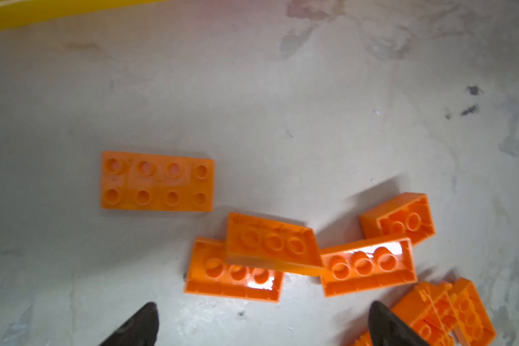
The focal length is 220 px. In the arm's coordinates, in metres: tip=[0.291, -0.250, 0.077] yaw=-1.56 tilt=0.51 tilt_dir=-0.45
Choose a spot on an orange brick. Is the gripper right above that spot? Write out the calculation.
Orange brick: at (144, 182)
Spot straight below the gripper: (241, 266)
Offset right in the image ≈ -0.057 m
Offset up in the image ≈ 0.053 m
Image right, in the arm's axes = (cos(yaw), sin(yaw)) = (cos(-1.56), sin(-1.56)) = (0.011, -1.000)
Image up, in the arm's axes = (-sin(yaw), cos(yaw)) = (1.000, 0.011)
Move = offset right · image right + offset up · image up = -0.057 · (0.011, -1.000) + 0.053 · (1.000, 0.011) = (0.052, 0.058) m
Target = tip + move = (0.291, -0.250) + (0.052, 0.058) = (0.343, -0.192) m
Length of the move = √(0.052² + 0.058²) = 0.078 m
Lined up (within 0.02 m)? 0.078 ≥ 0.02, so no
